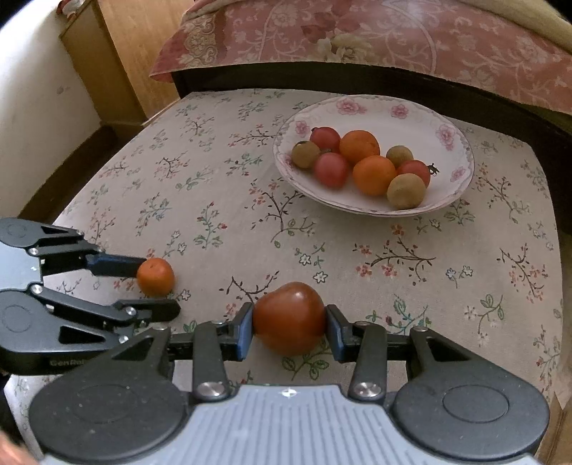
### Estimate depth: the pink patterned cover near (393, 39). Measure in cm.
Approximately 23.0 cm.

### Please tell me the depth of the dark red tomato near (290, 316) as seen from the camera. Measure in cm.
Approximately 12.7 cm.

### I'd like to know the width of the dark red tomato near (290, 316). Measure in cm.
Approximately 3.8 cm.

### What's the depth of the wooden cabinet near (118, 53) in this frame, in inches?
Approximately 20.2 in.

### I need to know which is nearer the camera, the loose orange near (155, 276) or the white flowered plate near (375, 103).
The loose orange.

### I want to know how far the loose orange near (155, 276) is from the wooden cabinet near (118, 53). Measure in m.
Approximately 0.802 m.

